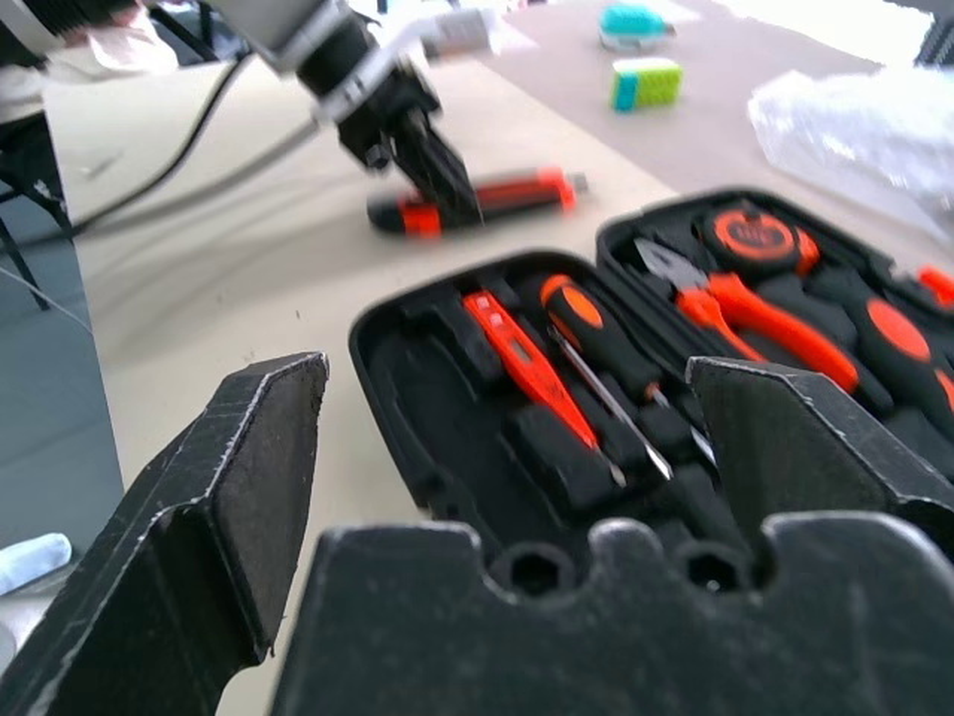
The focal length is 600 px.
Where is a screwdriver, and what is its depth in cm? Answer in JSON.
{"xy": [574, 312], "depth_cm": 29.8}
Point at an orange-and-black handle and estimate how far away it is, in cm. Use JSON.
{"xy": [896, 351], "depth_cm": 27.5}
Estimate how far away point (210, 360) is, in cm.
30.7
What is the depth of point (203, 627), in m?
0.060
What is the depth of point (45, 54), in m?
0.294
